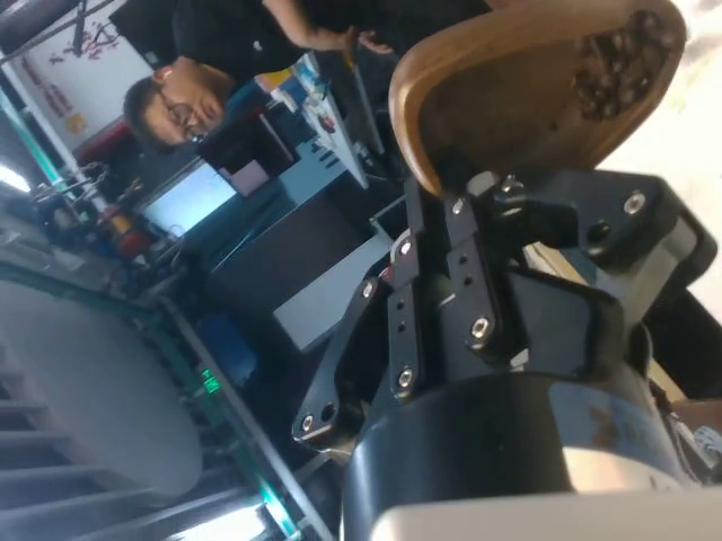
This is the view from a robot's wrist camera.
Query: what depth is the spot at (62, 136) at
Options: 2.9 metres | 9.6 metres | 5.3 metres | 17.6 metres
Result: 5.3 metres
Query: What depth would a depth sensor at the camera report for the person located at (179, 95)?
Options: 1.7 metres | 3.1 metres
Result: 1.7 metres
Query: What's the as-the-crow-flies distance from the cup located at (520, 78) to the person located at (179, 95)?
Options: 3.0 metres | 1.6 metres
Result: 1.6 metres
Query: Who's closer to the camera, the cup located at (520, 78) or the spot at (135, 480)?
Options: the spot at (135, 480) | the cup located at (520, 78)
Result: the cup located at (520, 78)
Query: How far does the camera sit from the spot at (459, 132)?
Options: 0.8 metres | 0.4 metres | 0.2 metres
Result: 0.2 metres
Query: What's the range from the camera to the spot at (271, 525)?
Options: 6.4 metres | 4.5 metres | 12.8 metres | 9.0 metres
Result: 4.5 metres
Query: How far away from the viewer does the spot at (33, 431) sit?
Options: 2.1 metres | 1.0 metres | 1.5 metres | 3.1 metres
Result: 3.1 metres
